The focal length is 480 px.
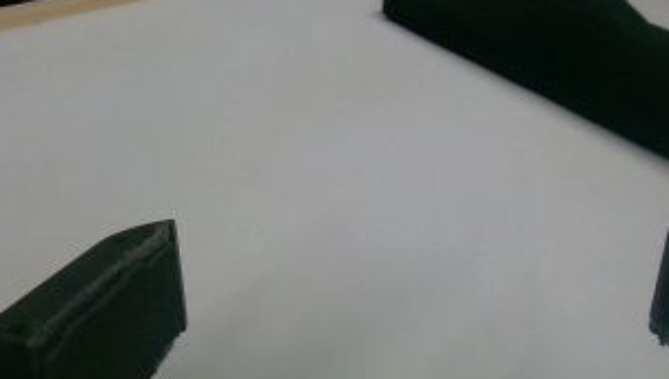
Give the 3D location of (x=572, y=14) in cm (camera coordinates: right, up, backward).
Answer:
(16.1, 11.8, -31.5)

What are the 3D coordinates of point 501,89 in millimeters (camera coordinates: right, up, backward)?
(107, 63, -299)

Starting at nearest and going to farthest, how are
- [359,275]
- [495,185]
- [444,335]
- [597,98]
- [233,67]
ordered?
1. [444,335]
2. [359,275]
3. [495,185]
4. [597,98]
5. [233,67]

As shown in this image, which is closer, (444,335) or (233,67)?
(444,335)

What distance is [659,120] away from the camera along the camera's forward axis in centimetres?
25.5

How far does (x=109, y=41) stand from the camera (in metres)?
0.328

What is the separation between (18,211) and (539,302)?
8.49 inches

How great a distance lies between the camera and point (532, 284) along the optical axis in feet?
0.607

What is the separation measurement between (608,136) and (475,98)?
0.259 feet

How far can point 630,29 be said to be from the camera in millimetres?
295

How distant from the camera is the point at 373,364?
0.160 meters

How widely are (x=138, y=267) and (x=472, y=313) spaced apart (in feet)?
0.432

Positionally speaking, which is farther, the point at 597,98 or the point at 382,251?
the point at 597,98

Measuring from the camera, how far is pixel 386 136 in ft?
0.848

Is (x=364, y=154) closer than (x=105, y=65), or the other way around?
(x=364, y=154)

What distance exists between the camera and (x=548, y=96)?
0.963 ft

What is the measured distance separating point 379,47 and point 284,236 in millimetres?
186

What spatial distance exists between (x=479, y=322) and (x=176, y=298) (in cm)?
12.0

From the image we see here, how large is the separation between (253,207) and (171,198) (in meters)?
0.036

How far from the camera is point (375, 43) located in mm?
341

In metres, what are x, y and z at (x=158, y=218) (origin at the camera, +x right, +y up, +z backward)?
(-0.074, -0.012, -0.210)

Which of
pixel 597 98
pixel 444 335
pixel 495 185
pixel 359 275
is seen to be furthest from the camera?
pixel 597 98

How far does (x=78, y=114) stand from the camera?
266mm
